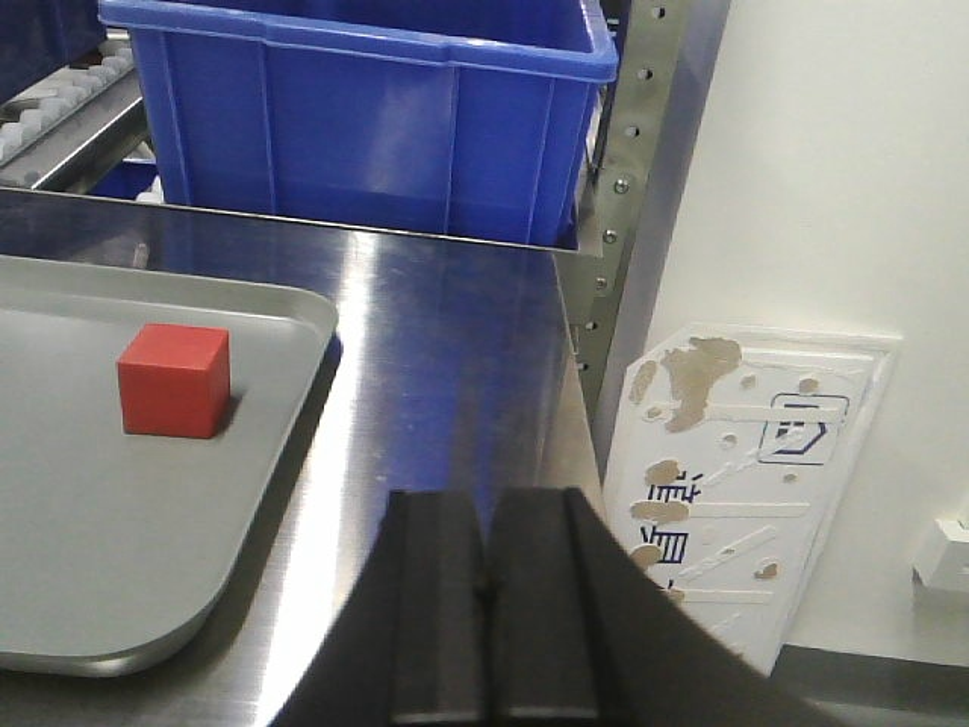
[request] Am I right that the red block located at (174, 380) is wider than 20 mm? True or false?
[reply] true
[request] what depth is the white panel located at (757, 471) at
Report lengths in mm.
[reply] The camera is 928 mm from the white panel located at (757, 471).
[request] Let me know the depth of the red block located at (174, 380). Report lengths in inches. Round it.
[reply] Maybe 12 in.
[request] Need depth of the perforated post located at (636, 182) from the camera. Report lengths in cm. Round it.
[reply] 70 cm.
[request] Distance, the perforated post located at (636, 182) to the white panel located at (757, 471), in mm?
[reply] That's roughly 433 mm.
